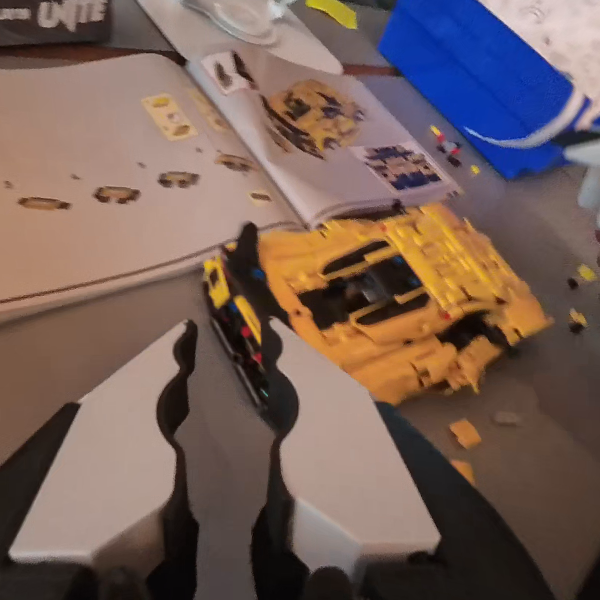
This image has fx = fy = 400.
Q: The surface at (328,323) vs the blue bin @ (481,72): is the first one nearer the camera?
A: yes
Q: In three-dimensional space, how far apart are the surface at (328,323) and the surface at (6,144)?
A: 22.4 cm
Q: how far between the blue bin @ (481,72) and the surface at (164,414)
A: 60.3 cm
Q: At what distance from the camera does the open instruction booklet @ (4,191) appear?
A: 21.7 cm
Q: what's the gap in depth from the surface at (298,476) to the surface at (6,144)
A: 16.5 cm
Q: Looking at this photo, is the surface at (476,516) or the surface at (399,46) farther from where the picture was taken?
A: the surface at (399,46)
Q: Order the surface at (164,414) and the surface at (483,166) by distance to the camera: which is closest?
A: the surface at (164,414)
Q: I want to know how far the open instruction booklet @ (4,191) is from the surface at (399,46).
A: 56.7 cm
